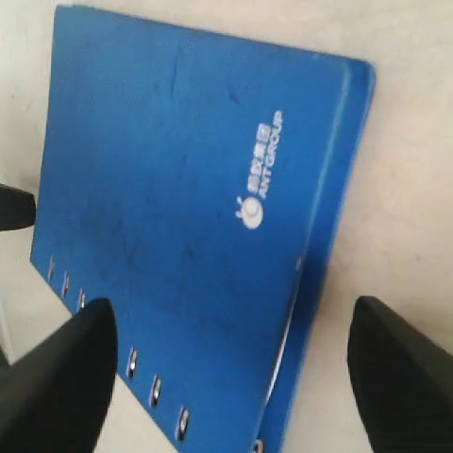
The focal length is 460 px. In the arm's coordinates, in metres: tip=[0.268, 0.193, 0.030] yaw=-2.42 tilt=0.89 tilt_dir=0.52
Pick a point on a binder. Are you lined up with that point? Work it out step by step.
Binder: pixel (200, 148)
Where the gripper would land if lowered vertically: (303, 303)
Gap right in the picture ≈ -0.048 m
Gap up in the picture ≈ 0.042 m
Picture right, in the arm's axes = (cos(yaw), sin(yaw)) = (cos(-2.42), sin(-2.42)) = (-0.751, -0.661)
Picture up, in the arm's axes = (-sin(yaw), cos(yaw)) = (0.661, -0.751)
Move = gap right × picture right + gap up × picture up = -0.048 × (-0.751, -0.661) + 0.042 × (0.661, -0.751) = (0.064, 0.000) m
Goal = tip + move = (0.268, 0.193) + (0.064, 0.000) = (0.332, 0.193) m
Distance to move = √(0.064² + 0.000²) = 0.064 m
Lined up (within 0.02 m)? 0.064 ≥ 0.02, so no
